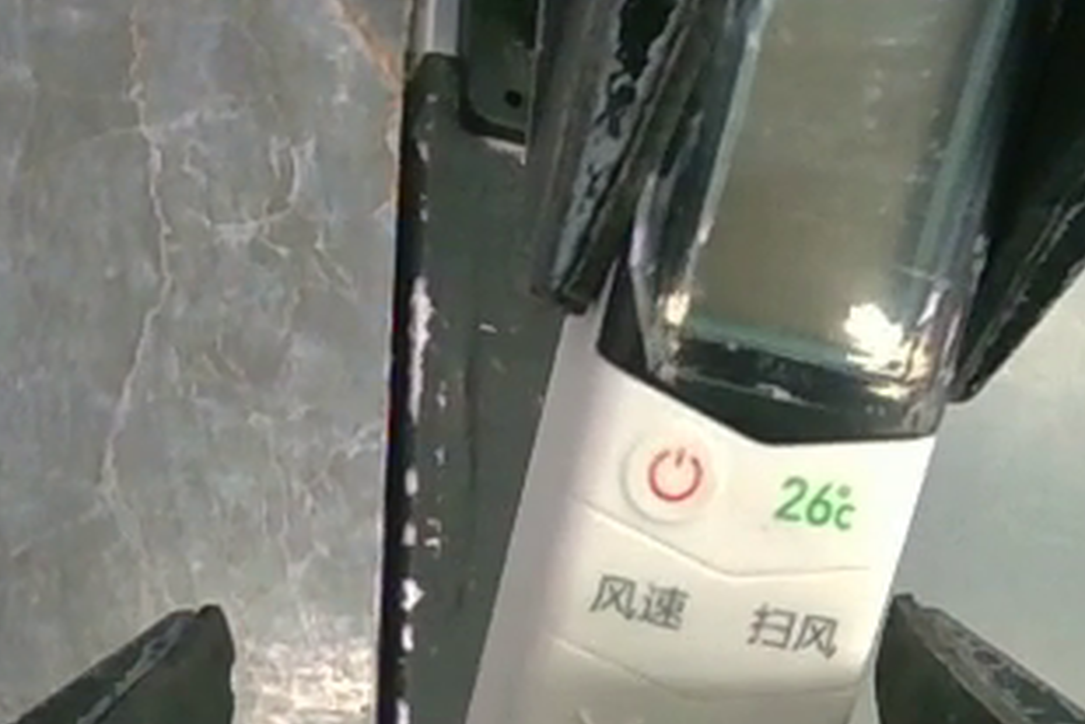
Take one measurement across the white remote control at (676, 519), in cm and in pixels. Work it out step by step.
Physical size ≈ 3.0 cm
Endpoints: (525, 482), (892, 573)
Size in pixels = √((892 − 525)² + (573 − 482)²) = 378 px
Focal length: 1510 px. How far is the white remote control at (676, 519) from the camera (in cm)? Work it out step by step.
Depth = focal length × physical size ÷ size in pixels = 1510 × 3.0 ÷ 378 = 12.0 cm
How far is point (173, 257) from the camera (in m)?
0.413
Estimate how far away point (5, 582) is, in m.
0.367
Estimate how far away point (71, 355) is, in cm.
39.2
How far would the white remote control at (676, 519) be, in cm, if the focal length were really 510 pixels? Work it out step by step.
Depth = focal length × physical size ÷ size in pixels = 510 × 3.0 ÷ 378 = 4.0 cm
